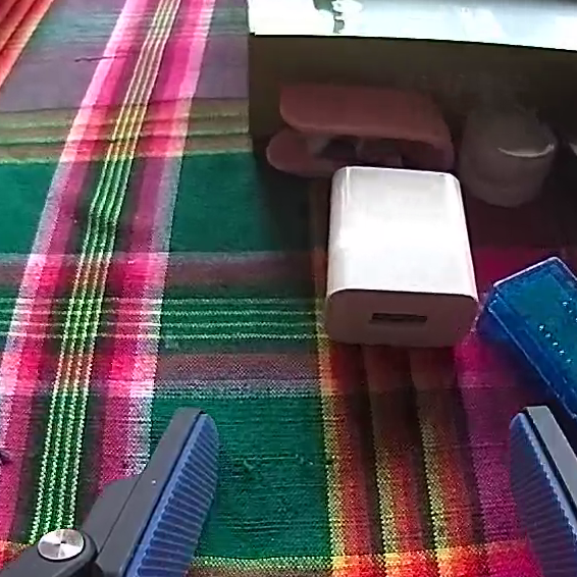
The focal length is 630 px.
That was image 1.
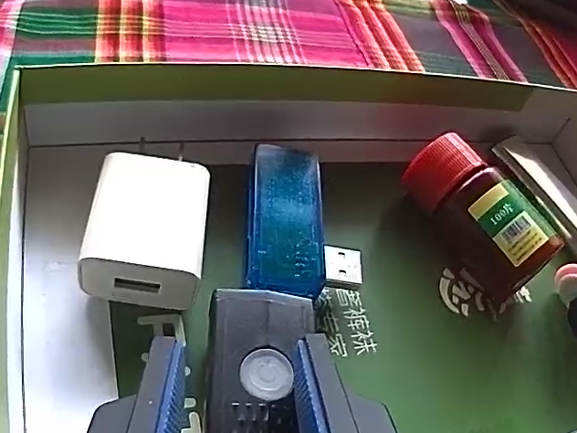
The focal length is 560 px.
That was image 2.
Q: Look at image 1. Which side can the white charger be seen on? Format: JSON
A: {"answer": "right"}
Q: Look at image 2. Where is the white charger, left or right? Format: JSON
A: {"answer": "left"}
